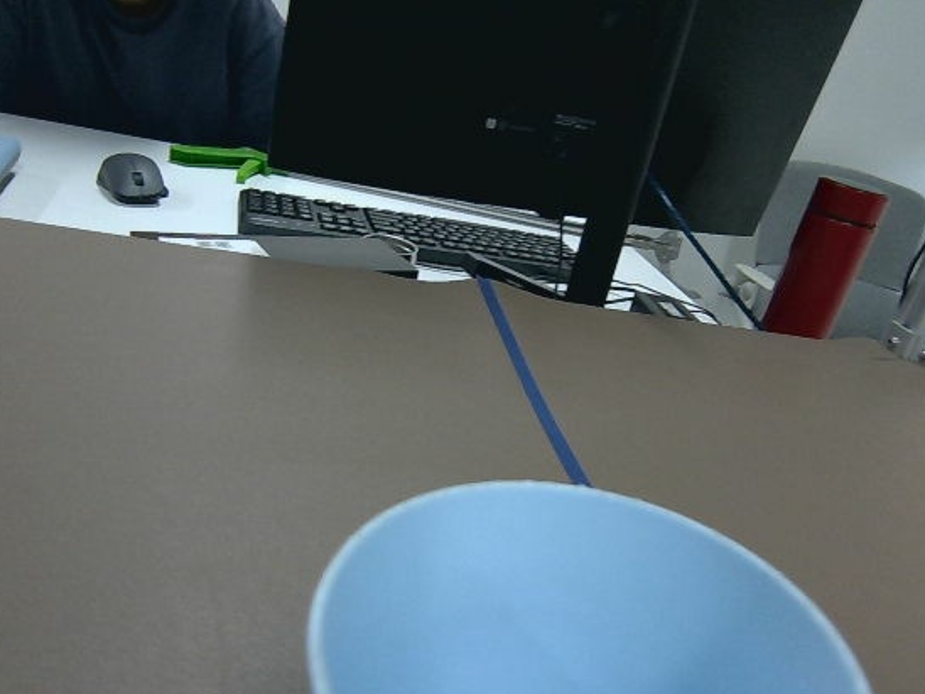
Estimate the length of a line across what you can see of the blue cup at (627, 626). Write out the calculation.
Physical span ≈ 10.6 cm
Edges: (309, 626), (833, 626)
Apparent span = 833 − 309 = 524 px
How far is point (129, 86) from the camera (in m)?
1.057
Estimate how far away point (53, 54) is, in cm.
101.7
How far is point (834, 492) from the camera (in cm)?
42.4
